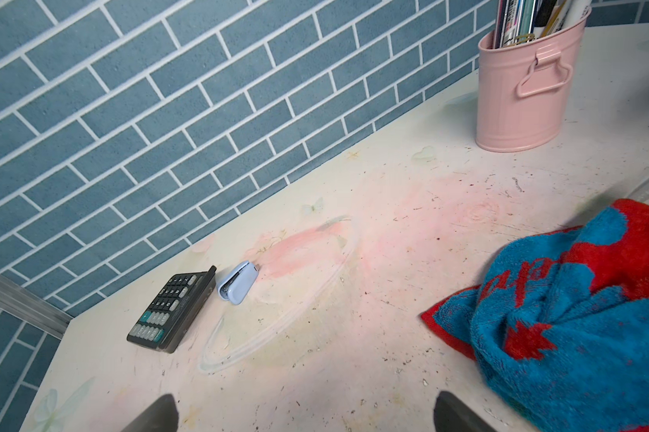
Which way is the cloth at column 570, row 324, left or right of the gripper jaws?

right

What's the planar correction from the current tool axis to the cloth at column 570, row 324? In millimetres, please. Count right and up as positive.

[163, -23]

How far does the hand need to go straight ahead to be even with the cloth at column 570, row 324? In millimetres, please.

60

